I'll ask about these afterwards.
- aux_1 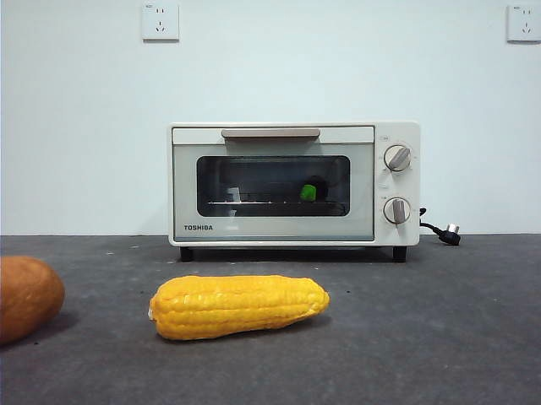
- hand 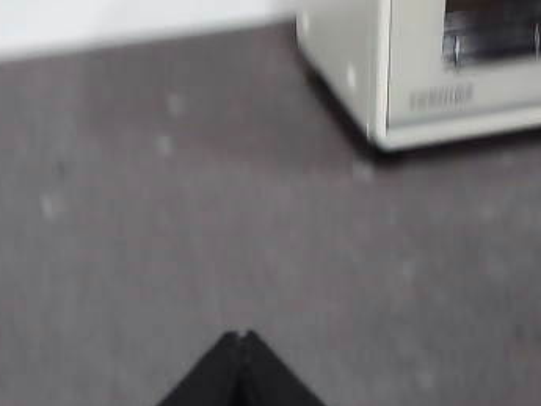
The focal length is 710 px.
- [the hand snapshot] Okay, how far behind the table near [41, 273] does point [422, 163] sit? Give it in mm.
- about 81 millimetres
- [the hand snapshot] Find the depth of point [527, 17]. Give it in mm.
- about 427 millimetres
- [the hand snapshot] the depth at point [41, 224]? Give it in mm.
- about 445 millimetres
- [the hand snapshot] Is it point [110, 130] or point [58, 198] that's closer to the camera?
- point [58, 198]
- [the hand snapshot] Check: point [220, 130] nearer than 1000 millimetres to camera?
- yes
